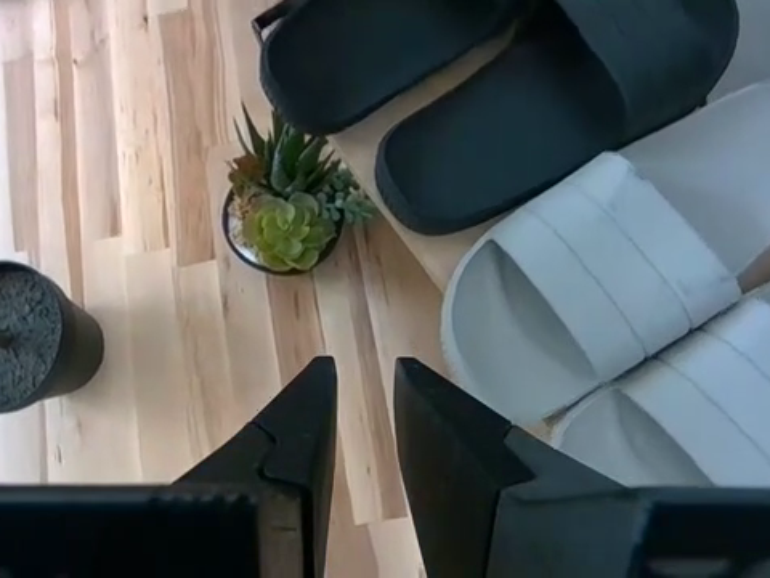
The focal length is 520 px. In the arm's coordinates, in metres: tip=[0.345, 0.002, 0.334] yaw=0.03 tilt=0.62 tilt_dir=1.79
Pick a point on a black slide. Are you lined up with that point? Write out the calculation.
Black slide: at (608, 69)
Where the gripper would land if lowered vertically: (395, 420)
Error right in the picture ≈ 0.118 m
Error up in the picture ≈ 0.171 m
Picture right, in the arm's axes = (cos(yaw), sin(yaw)) = (cos(0.03), sin(0.03)) = (1.000, 0.030)
Picture up, in the arm's axes = (-sin(yaw), cos(yaw)) = (-0.030, 1.000)
Move = error right × picture right + error up × picture up = 0.118 × (1.000, 0.030) + 0.171 × (-0.030, 1.000) = (0.113, 0.175) m
Target = tip + move = (0.345, 0.002) + (0.113, 0.175) = (0.458, 0.177) m
Distance to move = √(0.113² + 0.175²) = 0.208 m
Lined up (within 0.02 m)? 0.208 ≥ 0.02, so no
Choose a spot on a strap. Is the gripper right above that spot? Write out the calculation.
Strap: at (648, 45)
Where the gripper would land if lowered vertically: (395, 420)
Error right in the picture ≈ 0.141 m
Error up in the picture ≈ 0.183 m
Picture right, in the arm's axes = (cos(yaw), sin(yaw)) = (cos(0.03), sin(0.03)) = (1.000, 0.030)
Picture up, in the arm's axes = (-sin(yaw), cos(yaw)) = (-0.030, 1.000)
Move = error right × picture right + error up × picture up = 0.141 × (1.000, 0.030) + 0.183 × (-0.030, 1.000) = (0.136, 0.187) m
Target = tip + move = (0.345, 0.002) + (0.136, 0.187) = (0.481, 0.189) m
Distance to move = √(0.136² + 0.187²) = 0.231 m
Lined up (within 0.02 m)? 0.231 ≥ 0.02, so no
